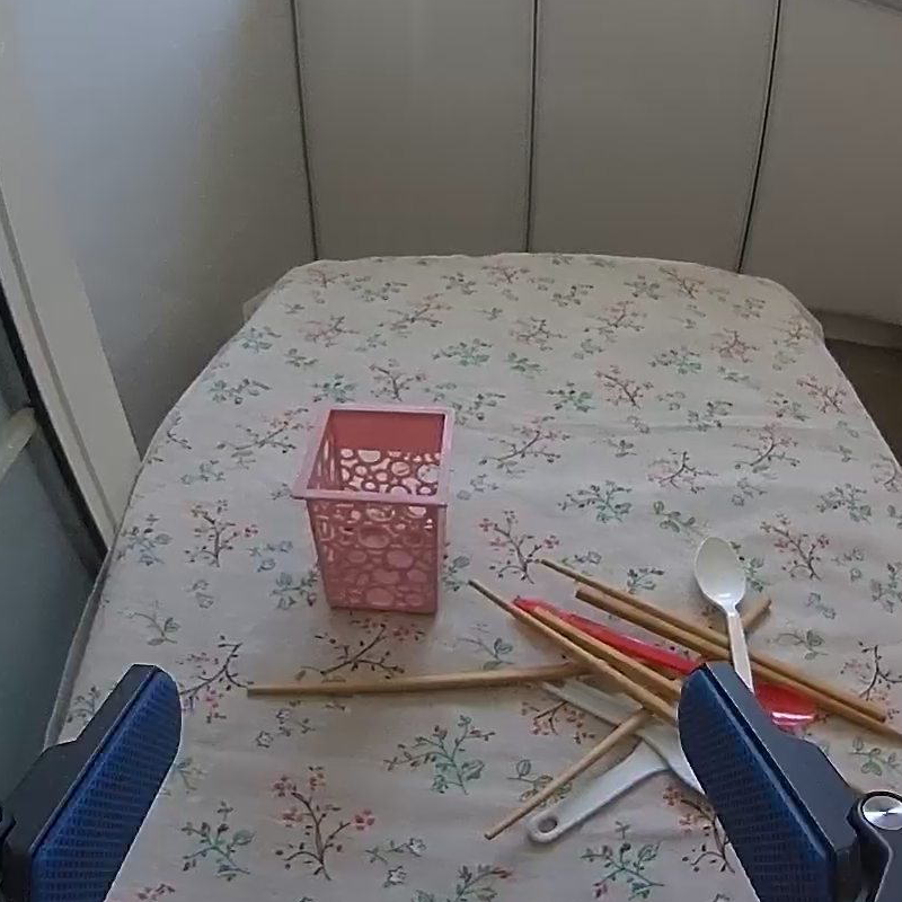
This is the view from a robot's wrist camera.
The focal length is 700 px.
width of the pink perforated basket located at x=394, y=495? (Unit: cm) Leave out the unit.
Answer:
7.1
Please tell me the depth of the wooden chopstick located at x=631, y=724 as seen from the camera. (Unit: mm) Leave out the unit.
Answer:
341
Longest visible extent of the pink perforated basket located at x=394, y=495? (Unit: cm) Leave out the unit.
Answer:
11.9
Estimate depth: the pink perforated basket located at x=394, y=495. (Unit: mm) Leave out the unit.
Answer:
341
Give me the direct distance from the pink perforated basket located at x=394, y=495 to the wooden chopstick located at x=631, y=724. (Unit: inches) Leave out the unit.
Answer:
6.8
